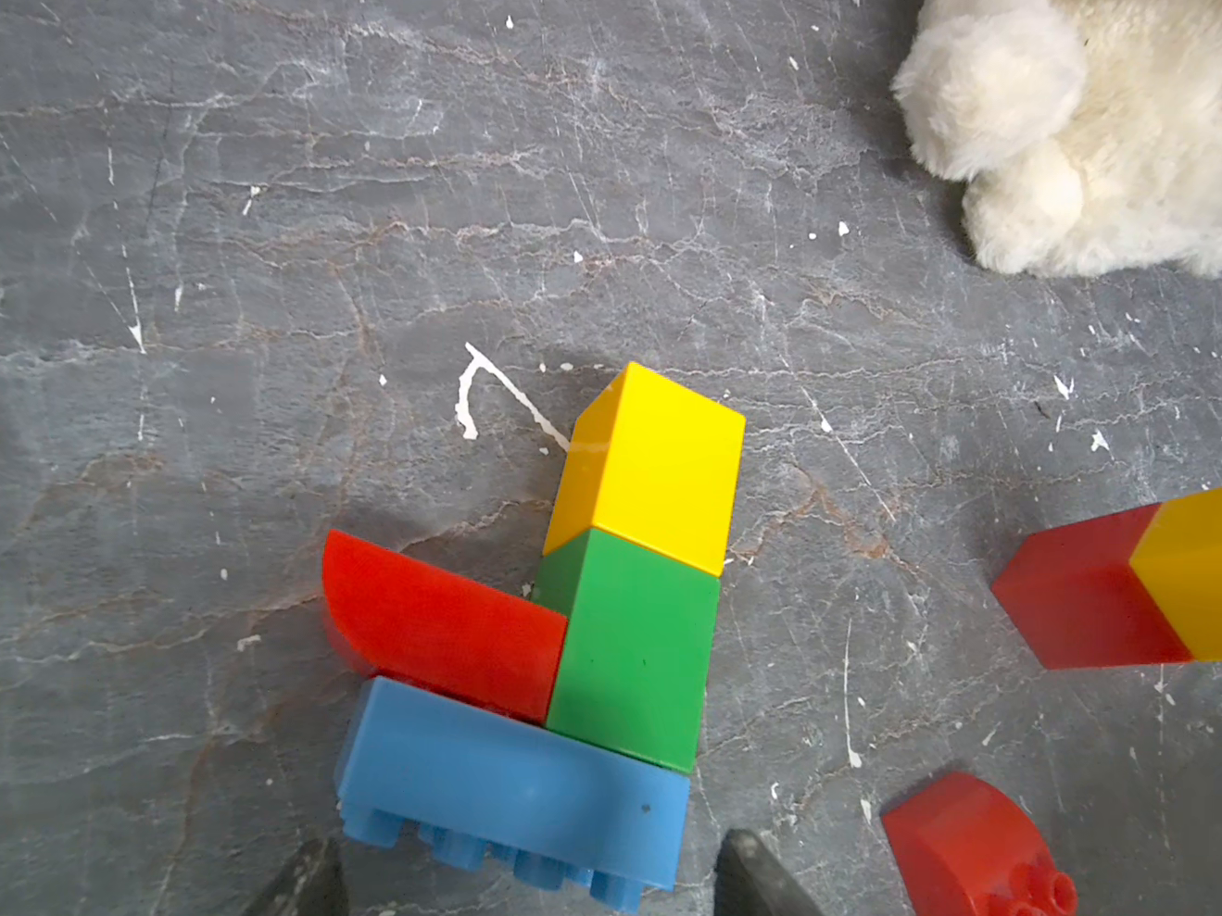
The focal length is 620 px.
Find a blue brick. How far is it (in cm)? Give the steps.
Location: (489, 775)
Endpoints: (345, 751), (679, 853)
Apparent size = √((679 - 345)² + (853 - 751)²) = 349 px
Physical size ≈ 6.5 cm
Distance from the camera = focal length × physical size / apparent size = 620 × 6.5 / 349 = 11.5 cm
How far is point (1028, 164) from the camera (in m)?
0.220
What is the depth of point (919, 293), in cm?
23.1
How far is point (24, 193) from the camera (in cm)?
13.8
